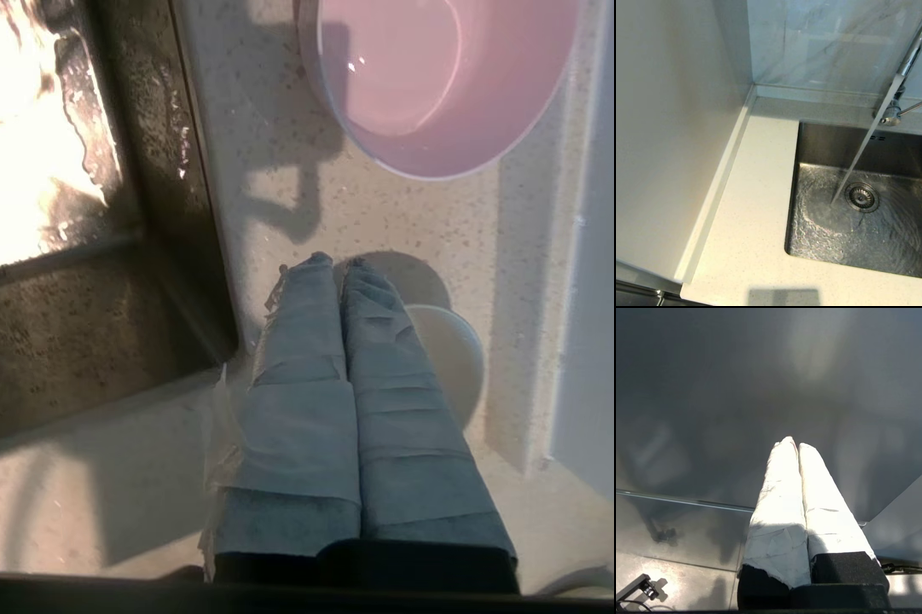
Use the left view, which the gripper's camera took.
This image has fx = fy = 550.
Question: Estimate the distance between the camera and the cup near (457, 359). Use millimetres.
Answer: Around 310 millimeters

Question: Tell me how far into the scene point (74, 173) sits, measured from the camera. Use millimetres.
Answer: Around 423 millimeters

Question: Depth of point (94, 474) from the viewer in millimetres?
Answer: Around 284 millimeters

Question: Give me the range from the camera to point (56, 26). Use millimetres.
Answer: Around 384 millimeters

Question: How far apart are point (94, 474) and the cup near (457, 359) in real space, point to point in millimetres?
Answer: Around 205 millimeters

